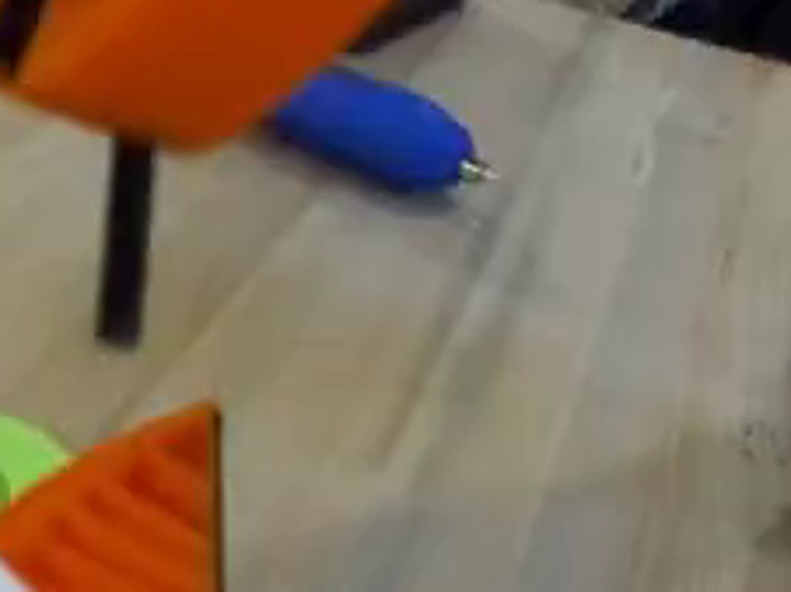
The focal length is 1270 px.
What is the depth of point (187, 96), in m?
0.107
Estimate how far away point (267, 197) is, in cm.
61.7
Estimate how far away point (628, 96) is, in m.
0.794
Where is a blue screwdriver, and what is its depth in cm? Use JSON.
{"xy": [355, 117], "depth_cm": 62.3}
